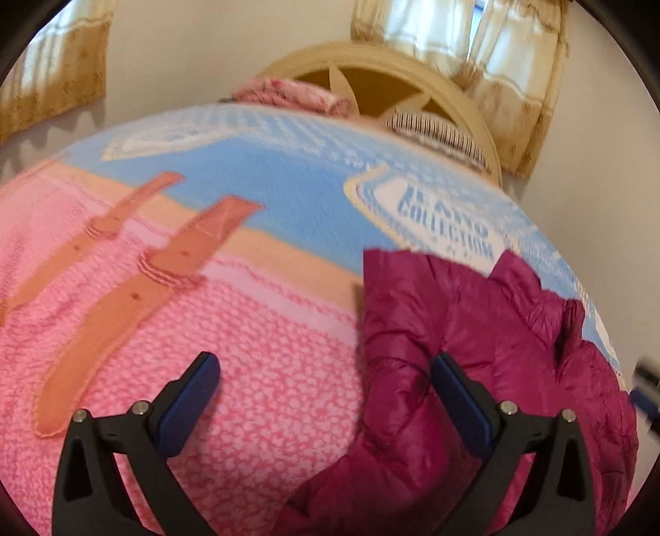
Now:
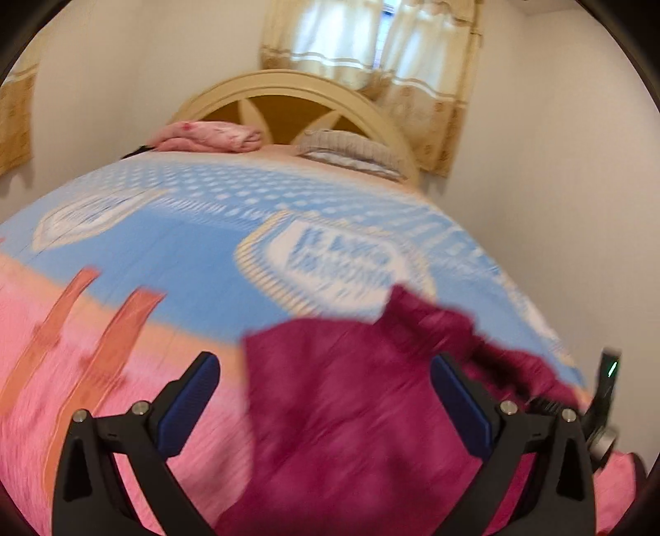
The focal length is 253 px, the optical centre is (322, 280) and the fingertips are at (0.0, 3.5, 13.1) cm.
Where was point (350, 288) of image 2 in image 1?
[457, 247]
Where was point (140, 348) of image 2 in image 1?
[230, 249]
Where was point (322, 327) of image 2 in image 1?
[446, 267]
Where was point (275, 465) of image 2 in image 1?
[408, 405]
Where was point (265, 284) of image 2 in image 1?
[377, 220]
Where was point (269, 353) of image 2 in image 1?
[397, 274]
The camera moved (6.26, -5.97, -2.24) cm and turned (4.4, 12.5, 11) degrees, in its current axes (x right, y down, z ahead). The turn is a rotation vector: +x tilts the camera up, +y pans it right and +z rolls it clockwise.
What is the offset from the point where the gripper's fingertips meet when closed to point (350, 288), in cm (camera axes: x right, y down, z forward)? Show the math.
Match in image 1: (457, 247)
Lens distortion: too large to triangulate
Depth by eye ≈ 36.7 cm
Right of the camera = (x - centre x) · depth / focal length = (350 - 322) · 36.7 / 253 = 4.1 cm
Down from the camera = (y - centre y) · depth / focal length = (288 - 280) · 36.7 / 253 = 1.2 cm
Offset = (right, down, depth) - fingertips = (4.1, 1.2, 36.7) - (0.0, 3.5, 13.1) = (4.1, -2.3, 23.6) cm
Would the fingertips close on that exact spot? no
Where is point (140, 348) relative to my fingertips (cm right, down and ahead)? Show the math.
Match in image 1: (230, 249)
Lens distortion: too large to triangulate
Depth by eye ≈ 19.8 cm
Right of the camera ≈ -18.2 cm
Down from the camera ≈ 6.7 cm
Offset = (right, down, depth) - fingertips = (-18.2, 6.7, 19.8) - (0.0, 3.5, 13.1) = (-18.2, 3.2, 6.7) cm
Would the fingertips close on that exact spot? no
